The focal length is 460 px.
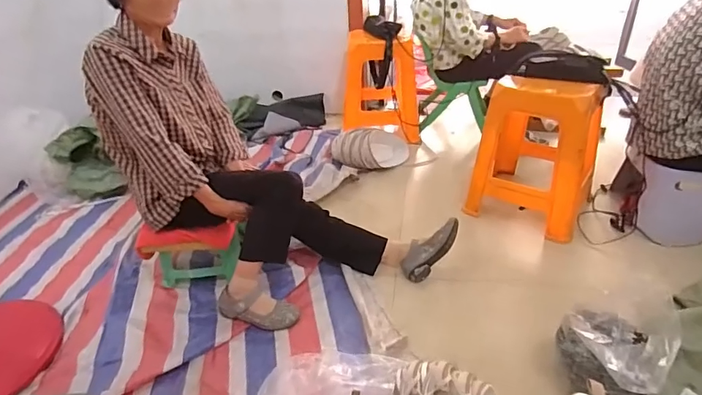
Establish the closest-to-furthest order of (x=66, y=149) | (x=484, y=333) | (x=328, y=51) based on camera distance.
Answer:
(x=484, y=333)
(x=66, y=149)
(x=328, y=51)

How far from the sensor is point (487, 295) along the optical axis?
4.729 feet

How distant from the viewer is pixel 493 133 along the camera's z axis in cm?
156.6

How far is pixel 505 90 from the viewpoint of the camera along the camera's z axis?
1502mm

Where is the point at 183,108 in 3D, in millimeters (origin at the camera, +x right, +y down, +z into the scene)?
(-462, -246, 1259)

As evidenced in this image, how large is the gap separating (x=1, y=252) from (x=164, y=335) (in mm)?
926

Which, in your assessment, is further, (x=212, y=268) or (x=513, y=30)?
(x=513, y=30)

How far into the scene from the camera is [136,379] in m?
1.125

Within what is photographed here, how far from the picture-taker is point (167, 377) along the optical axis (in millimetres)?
1136

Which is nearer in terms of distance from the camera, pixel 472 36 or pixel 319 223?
pixel 319 223

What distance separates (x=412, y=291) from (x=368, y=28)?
1375 millimetres

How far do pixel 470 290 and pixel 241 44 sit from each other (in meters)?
1.919

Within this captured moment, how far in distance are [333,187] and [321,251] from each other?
44.3cm

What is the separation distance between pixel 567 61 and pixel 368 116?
1090 millimetres

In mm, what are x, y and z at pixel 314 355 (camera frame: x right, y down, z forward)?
(-94, 401, 1153)

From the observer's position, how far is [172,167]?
1.155 meters

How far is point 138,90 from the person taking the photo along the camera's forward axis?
1.133 metres

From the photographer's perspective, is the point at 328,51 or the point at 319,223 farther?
the point at 328,51

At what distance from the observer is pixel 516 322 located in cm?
133.7

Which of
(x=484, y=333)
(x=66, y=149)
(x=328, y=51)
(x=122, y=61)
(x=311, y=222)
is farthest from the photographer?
(x=328, y=51)

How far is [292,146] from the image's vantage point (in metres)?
2.279

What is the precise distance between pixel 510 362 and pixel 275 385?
0.603 meters

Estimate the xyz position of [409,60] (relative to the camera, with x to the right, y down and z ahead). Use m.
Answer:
(0.282, -0.656, 2.179)
